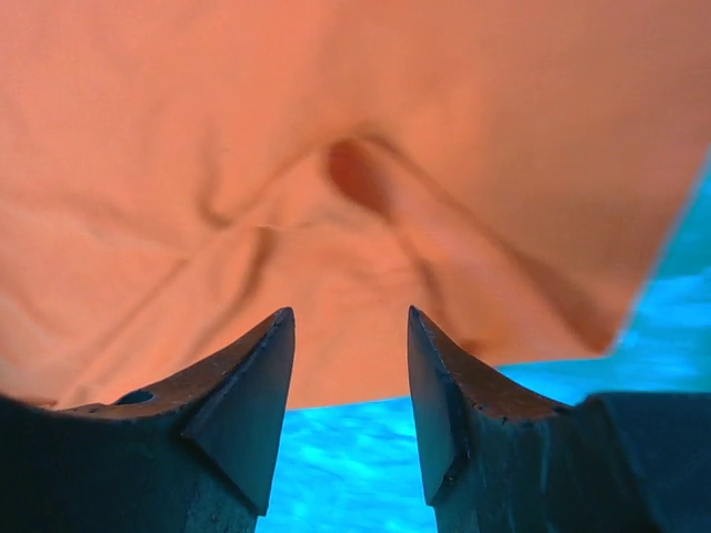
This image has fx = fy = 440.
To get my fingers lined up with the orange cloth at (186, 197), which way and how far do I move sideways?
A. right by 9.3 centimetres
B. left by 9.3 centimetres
B.
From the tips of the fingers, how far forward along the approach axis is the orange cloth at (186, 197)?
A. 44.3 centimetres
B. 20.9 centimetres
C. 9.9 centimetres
C.
